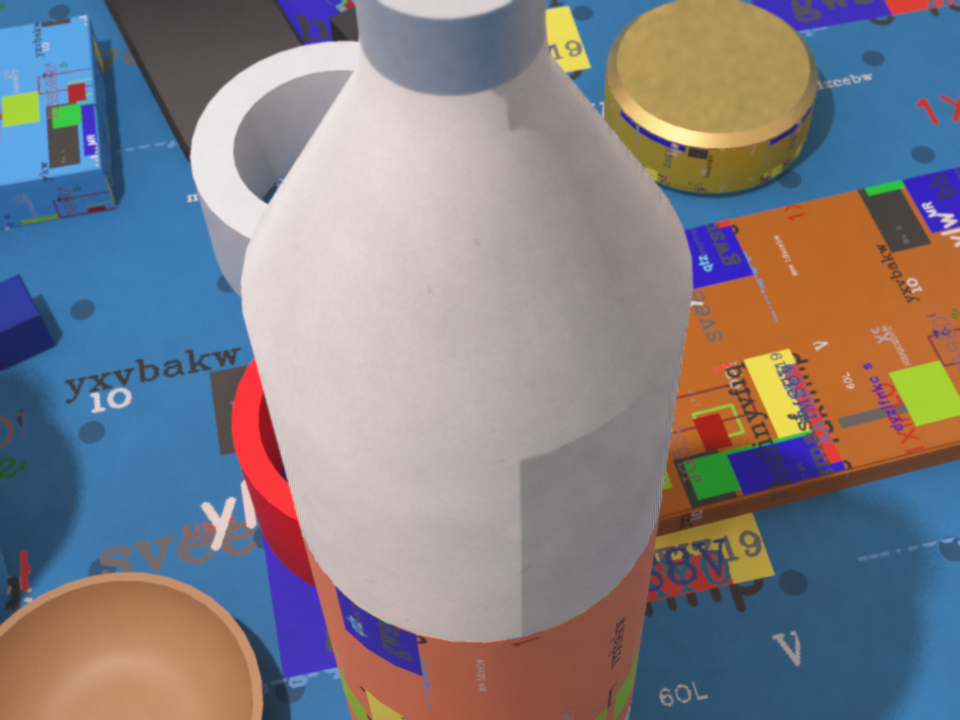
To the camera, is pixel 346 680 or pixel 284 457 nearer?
pixel 284 457

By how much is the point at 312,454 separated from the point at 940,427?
306 mm

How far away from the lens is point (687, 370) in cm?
53.9

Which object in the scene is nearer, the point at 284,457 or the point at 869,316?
the point at 284,457

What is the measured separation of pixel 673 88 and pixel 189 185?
20.1 cm

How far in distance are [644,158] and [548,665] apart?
0.971 ft

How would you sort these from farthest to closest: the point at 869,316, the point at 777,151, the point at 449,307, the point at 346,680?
1. the point at 777,151
2. the point at 869,316
3. the point at 346,680
4. the point at 449,307

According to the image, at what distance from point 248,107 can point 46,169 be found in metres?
0.086

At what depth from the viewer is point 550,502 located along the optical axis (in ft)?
0.925

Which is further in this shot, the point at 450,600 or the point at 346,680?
the point at 346,680

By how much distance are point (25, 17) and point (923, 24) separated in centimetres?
40.2

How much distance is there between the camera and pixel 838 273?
56.2 centimetres

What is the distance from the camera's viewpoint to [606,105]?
1.996 ft

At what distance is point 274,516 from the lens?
479 mm

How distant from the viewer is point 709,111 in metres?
0.581

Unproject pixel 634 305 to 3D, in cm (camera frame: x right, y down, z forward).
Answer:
(2.8, -1.0, 26.6)

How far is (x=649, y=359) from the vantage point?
27.1 cm

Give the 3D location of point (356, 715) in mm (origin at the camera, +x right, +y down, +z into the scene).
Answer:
(-35, 100, 419)

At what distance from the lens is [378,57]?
230mm

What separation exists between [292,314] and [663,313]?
6.8 cm

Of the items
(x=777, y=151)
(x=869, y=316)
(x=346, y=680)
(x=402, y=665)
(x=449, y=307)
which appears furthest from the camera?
(x=777, y=151)

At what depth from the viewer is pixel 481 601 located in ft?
1.021

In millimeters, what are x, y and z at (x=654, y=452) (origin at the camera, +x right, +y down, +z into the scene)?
(35, 19, 302)
